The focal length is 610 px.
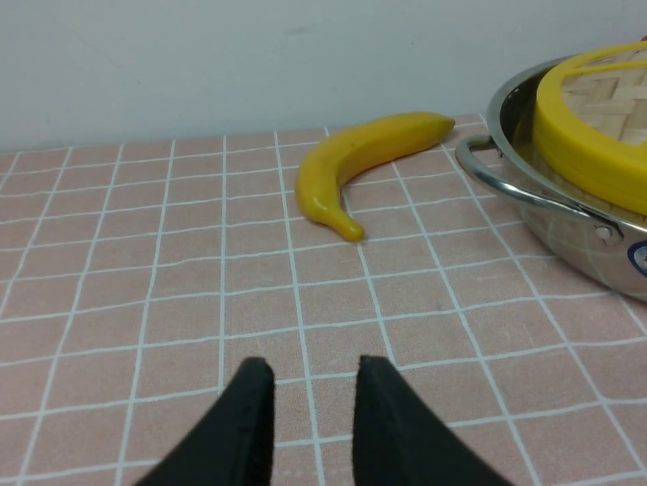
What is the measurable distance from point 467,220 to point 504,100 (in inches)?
3.29

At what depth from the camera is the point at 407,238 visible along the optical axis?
41.6 centimetres

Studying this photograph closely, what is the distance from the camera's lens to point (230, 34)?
1.656 ft

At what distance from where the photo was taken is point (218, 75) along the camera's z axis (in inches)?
20.68

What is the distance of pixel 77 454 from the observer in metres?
0.285

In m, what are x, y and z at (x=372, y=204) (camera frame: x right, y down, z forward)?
(0.036, -0.028, 0.451)

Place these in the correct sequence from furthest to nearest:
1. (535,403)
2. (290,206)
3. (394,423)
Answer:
1. (290,206)
2. (535,403)
3. (394,423)

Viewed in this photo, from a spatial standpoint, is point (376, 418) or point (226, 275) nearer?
point (376, 418)

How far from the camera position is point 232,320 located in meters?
0.356

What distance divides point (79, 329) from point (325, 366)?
148 millimetres

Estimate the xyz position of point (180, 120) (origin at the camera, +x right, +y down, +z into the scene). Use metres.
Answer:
(-0.129, -0.110, 0.546)

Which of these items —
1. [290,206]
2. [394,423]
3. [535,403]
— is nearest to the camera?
[394,423]

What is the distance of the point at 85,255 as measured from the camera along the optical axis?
0.411m

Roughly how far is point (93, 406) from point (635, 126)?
1.060 ft

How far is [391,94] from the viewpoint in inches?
21.76

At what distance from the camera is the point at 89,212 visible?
454mm

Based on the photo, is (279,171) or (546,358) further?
(279,171)

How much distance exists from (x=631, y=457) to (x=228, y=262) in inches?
9.82

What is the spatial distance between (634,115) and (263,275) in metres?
0.233

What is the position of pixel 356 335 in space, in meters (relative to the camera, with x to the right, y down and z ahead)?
(0.019, 0.052, 0.344)

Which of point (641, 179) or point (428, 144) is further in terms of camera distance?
point (428, 144)

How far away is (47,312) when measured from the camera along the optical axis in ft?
1.202

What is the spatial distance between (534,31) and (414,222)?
22.7 cm
